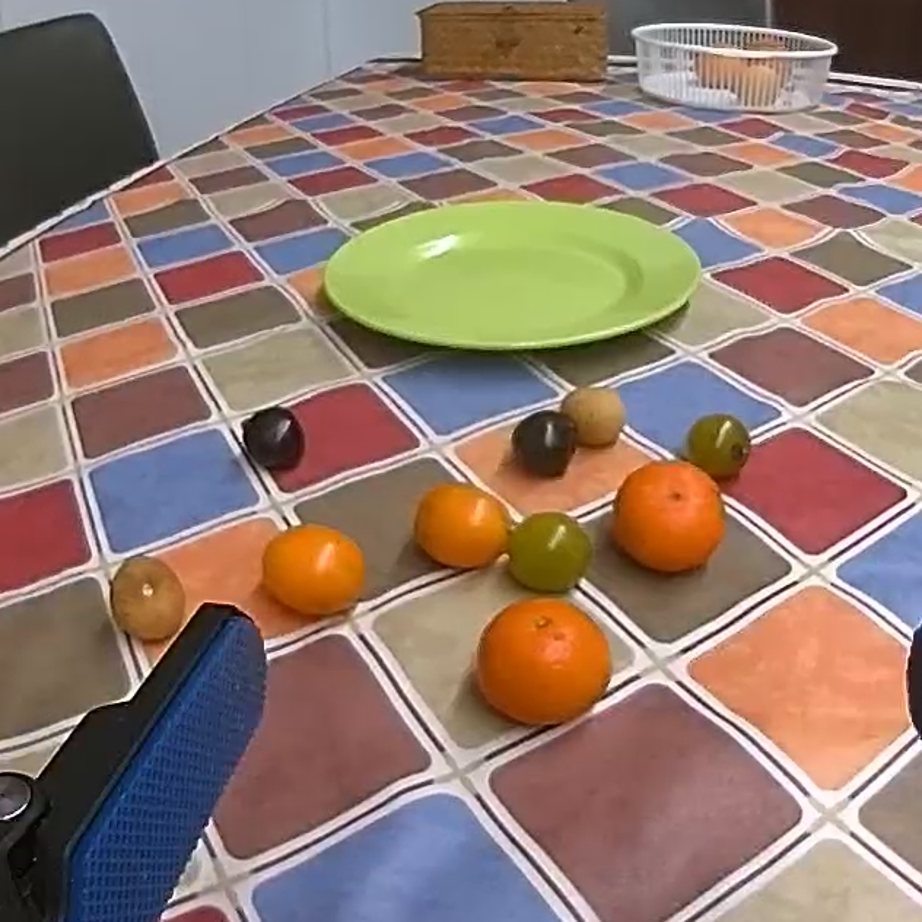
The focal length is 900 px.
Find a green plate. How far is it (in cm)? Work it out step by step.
Location: (487, 276)
Edge pixels: (324, 281), (699, 270)
Size in the image = √((699 - 324)² + (281 - 270)²) = 375 px
Real size ≈ 22.0 cm
Depth = focal length · real size / size in the image = 900 · 22.0 / 375 = 52.8 cm
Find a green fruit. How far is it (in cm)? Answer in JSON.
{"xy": [544, 546], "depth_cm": 30.4}
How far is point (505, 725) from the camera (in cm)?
25.7
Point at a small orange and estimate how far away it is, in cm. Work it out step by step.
Location: (544, 664)
Edge pixels: (476, 662), (609, 662)
Size in the image = 609 - 476 = 133 px
Real size ≈ 3.9 cm
Depth = focal length · real size / size in the image = 900 · 3.9 / 133 = 26.4 cm
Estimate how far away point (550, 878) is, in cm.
20.9
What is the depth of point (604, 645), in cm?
25.6
